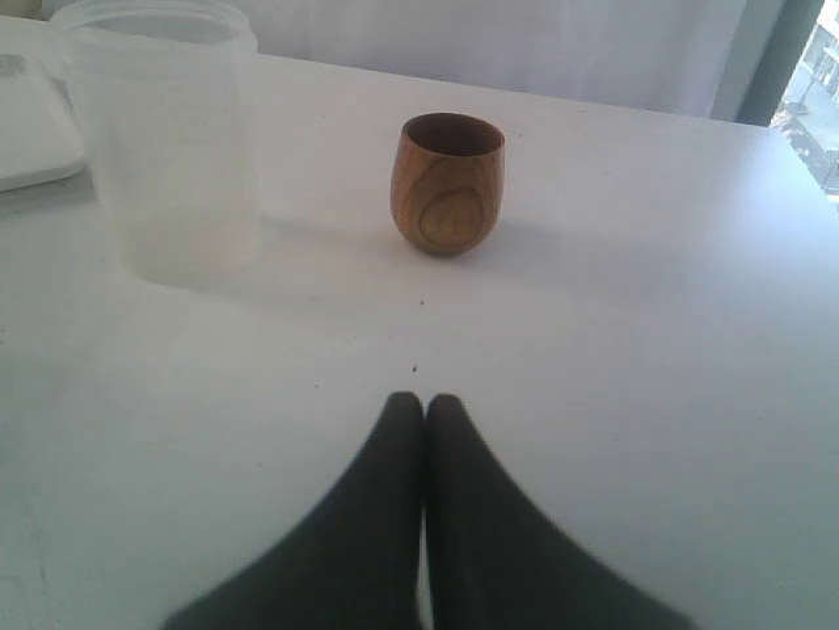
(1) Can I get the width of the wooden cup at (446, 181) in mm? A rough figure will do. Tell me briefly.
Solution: Just about 71 mm.
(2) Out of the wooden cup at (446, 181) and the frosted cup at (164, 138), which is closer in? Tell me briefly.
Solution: The frosted cup, it seems.
